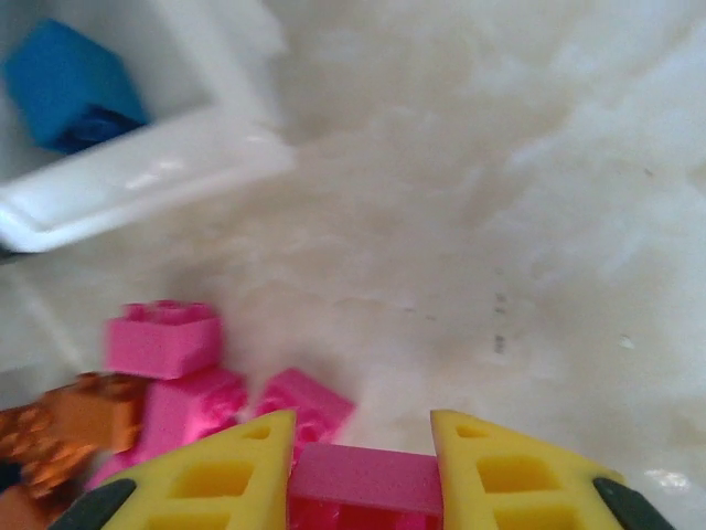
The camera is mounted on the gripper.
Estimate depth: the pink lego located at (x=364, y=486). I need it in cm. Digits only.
7.8
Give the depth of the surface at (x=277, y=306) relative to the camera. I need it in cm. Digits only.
17.6
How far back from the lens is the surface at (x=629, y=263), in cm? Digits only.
14.0
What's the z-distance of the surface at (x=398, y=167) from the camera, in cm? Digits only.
16.1
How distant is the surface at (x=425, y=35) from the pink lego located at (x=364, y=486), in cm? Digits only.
15.0
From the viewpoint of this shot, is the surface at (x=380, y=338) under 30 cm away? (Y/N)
Y
